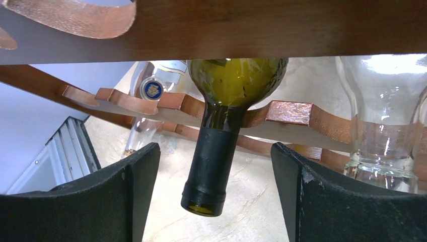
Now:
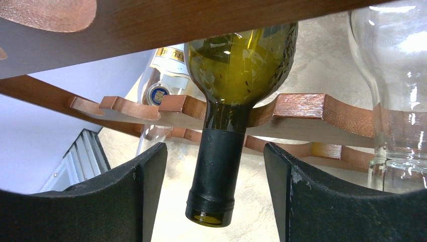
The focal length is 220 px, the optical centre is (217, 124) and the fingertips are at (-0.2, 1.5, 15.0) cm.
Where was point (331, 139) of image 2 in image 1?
[314, 142]
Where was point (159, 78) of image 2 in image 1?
[153, 72]
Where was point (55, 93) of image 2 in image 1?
[47, 81]
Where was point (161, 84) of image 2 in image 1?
[155, 78]
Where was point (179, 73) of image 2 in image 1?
[173, 68]
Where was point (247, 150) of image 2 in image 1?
[237, 148]
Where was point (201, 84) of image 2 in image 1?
[200, 85]
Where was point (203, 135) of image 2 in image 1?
[200, 133]
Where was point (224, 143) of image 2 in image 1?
[220, 141]
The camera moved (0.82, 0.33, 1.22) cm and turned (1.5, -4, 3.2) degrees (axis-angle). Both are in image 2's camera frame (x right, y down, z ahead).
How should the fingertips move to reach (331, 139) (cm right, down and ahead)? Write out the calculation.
In image 1: (314, 142)
Lens distortion: small
Without the rotation = (314, 142) rotated by (-1.5, 4, -3.2) degrees = (334, 142)
Shift in x = 334 − 331 = 3 px, too small to triangulate
Estimated depth ≈ 13.0 cm
Right of the camera = (x − centre x) × depth ÷ focal length = (331 − 217) × 13.0 ÷ 220 = 6.7 cm
Down from the camera = (y − centre y) × depth ÷ focal length = (139 − 124) × 13.0 ÷ 220 = 0.9 cm
Offset = (right, down, depth) − fingertips = (6.7, 0.9, 13.0) − (-0.2, 1.5, 15.0) = (6.9, -0.6, -2.0) cm
Between the fingers? no
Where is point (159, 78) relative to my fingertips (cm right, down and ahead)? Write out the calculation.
In image 1: (153, 72)
Lens distortion: small
Without the rotation = (153, 72) rotated by (-1.5, 4, -3.2) degrees = (167, 82)
Shift in x = 167 − 159 = 8 px, too small to triangulate
Estimated depth ≈ 30.5 cm
Right of the camera = (x − centre x) × depth ÷ focal length = (159 − 217) × 30.5 ÷ 220 = -8.0 cm
Down from the camera = (y − centre y) × depth ÷ focal length = (78 − 124) × 30.5 ÷ 220 = -6.4 cm
Offset = (right, down, depth) − fingertips = (-8.0, -6.4, 30.5) − (-0.2, 1.5, 15.0) = (-7.8, -7.9, 15.5) cm
Between the fingers? no
